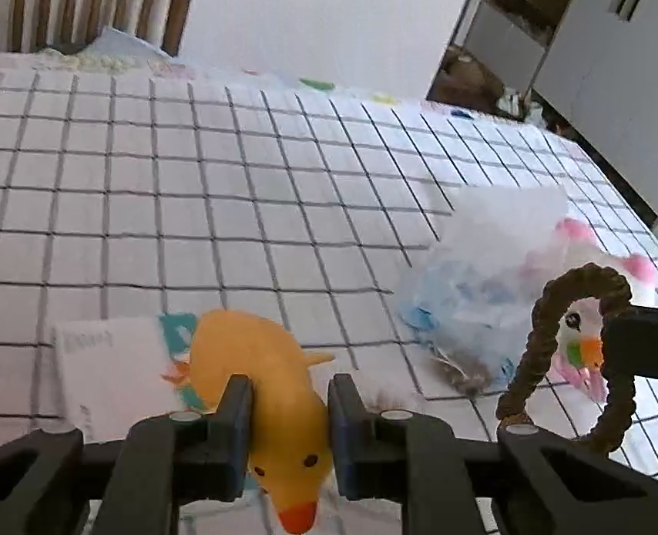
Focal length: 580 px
1. what is distance of point column 447, row 180 to the camera
(Unit: cm) Answer in JSON.
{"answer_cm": 57.2}
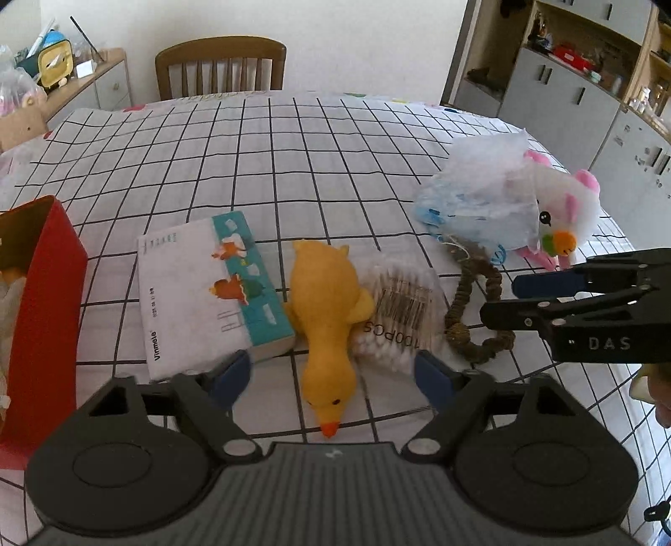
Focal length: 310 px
2. what is distance of point column 114, row 330 to the camera
(Unit: cm) Answer in JSON.
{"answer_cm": 17.3}
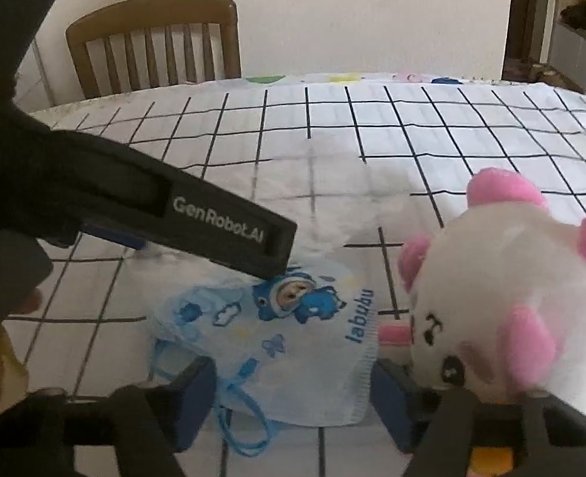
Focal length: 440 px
3. what is distance of point column 557, row 284 to the camera
(Unit: cm) Answer in JSON.
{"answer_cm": 10.8}
